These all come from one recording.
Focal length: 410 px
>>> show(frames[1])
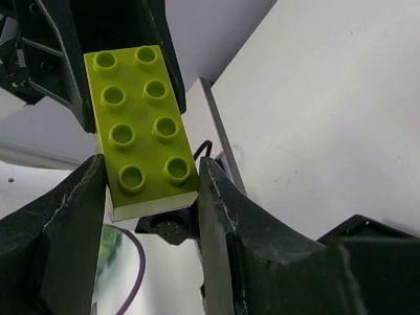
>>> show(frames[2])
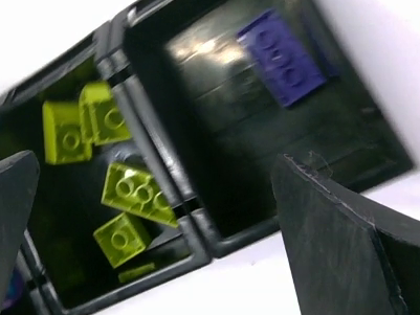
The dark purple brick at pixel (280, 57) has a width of 36mm.
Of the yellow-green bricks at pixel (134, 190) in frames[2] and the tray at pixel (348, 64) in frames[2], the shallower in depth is the tray.
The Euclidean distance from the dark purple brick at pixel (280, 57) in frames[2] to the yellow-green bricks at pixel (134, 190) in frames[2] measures 144mm.
